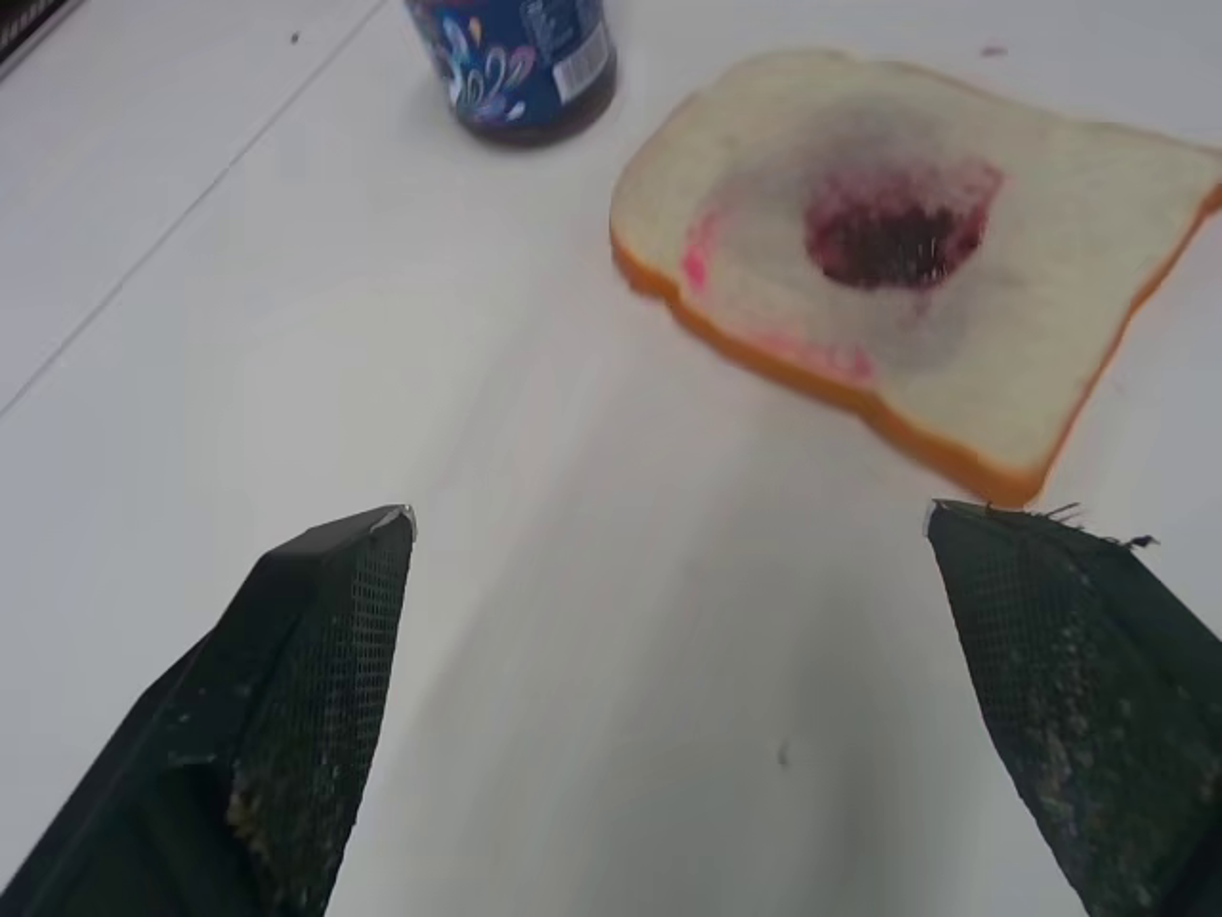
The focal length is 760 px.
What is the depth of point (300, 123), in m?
0.274
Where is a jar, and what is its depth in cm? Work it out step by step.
Location: (524, 65)
Edges: (440, 72), (615, 72)
Size in the image = 615 − 440 = 175 px
Real size ≈ 5.4 cm
Depth = focal length × real size / size in the image = 760 × 5.4 / 175 = 23.5 cm
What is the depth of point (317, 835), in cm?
7.0
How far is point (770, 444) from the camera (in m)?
0.181
